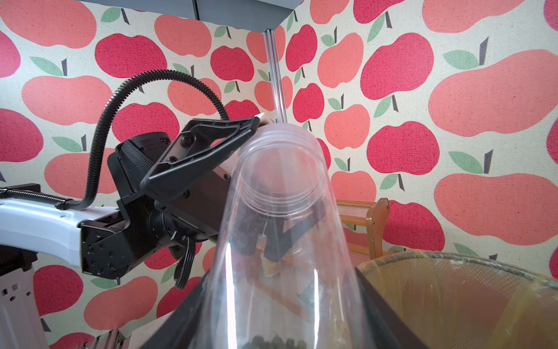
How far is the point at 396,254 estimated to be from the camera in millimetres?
298

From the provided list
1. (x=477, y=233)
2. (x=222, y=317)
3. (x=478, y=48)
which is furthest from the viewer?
(x=477, y=233)

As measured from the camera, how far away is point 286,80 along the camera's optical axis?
914 millimetres

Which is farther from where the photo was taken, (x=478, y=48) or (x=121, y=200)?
(x=478, y=48)

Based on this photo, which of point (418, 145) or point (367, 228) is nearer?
point (367, 228)

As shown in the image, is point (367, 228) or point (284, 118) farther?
point (284, 118)

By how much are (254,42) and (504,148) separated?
0.902 meters

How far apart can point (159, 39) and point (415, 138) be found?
0.876 m

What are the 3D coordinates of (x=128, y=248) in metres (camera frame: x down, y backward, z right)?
(0.071, -0.186, -0.145)

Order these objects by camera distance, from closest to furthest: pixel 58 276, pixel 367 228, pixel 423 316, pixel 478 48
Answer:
pixel 423 316
pixel 367 228
pixel 478 48
pixel 58 276

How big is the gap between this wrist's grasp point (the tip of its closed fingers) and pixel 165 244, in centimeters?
16.4

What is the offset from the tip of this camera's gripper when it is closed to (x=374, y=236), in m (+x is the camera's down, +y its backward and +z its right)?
(0.068, -0.268, 0.175)

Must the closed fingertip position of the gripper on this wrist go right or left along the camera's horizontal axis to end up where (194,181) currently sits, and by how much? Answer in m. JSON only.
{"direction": "left", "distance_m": 0.054}

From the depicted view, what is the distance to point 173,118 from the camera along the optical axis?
710 mm

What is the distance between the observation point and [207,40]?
77.7 centimetres

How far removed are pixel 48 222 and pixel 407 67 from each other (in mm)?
712

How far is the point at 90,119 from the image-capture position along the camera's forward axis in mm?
597

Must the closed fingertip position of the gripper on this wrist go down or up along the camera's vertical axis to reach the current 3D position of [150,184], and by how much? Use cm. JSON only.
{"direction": "up", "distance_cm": 4.1}

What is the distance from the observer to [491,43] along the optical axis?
380mm

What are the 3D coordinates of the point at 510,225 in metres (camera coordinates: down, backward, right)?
(0.107, -0.391, 0.462)

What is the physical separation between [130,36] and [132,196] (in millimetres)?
721

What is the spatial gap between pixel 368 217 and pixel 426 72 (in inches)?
14.65

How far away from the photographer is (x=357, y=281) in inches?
3.18

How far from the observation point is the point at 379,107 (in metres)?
0.575

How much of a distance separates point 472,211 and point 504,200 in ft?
0.184

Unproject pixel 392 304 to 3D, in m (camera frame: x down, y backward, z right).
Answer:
(0.185, -0.284, 0.164)

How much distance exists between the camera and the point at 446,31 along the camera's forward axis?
43.2 cm
